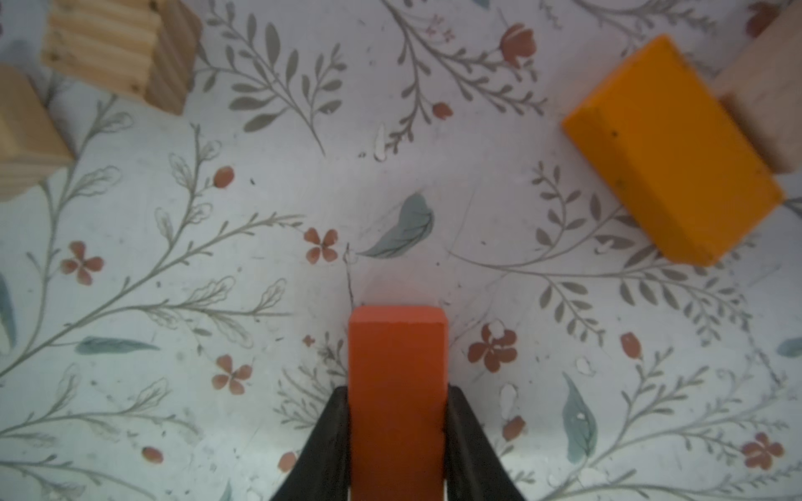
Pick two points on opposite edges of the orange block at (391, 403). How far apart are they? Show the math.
Physical size ≈ 2.9 cm
Opposite edges: (348, 403), (446, 404)
Apparent size = √((446 - 348)² + (404 - 403)²) = 98 px
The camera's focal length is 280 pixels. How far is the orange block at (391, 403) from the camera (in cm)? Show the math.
Depth = focal length · physical size / apparent size = 280 · 2.9 / 98 = 8.3 cm
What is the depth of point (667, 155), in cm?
8.1
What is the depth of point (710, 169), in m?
0.082
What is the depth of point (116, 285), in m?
0.097
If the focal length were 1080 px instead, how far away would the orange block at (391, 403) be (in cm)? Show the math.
Depth = focal length · physical size / apparent size = 1080 · 2.9 / 98 = 32.0 cm
